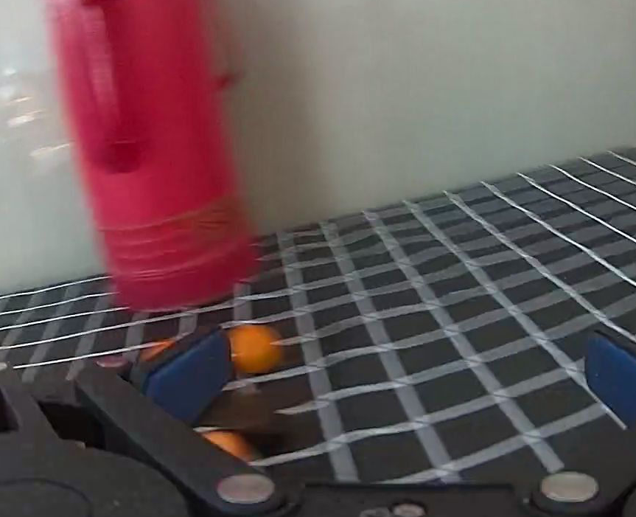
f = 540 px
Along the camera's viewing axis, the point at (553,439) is 24.0 cm out.
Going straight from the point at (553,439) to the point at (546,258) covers 20.4 cm.
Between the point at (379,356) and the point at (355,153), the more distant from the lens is the point at (355,153).
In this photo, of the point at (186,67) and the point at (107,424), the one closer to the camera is the point at (107,424).
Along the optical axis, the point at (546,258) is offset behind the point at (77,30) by 5.9 cm.
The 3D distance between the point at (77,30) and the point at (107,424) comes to 36.2 cm.
